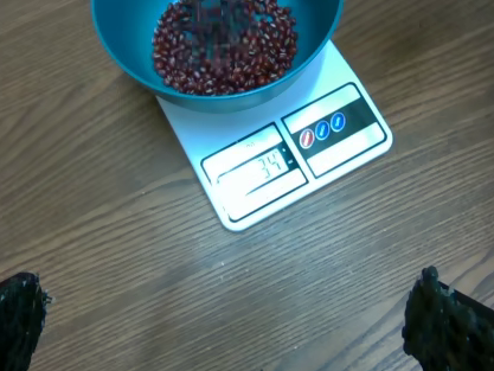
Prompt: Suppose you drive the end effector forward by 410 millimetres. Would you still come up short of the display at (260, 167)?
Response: nope

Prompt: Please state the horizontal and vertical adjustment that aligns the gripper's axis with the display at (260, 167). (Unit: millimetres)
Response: Aligning the claw with the display at (260, 167) in the gripper frame takes 23 millimetres right and 66 millimetres down.

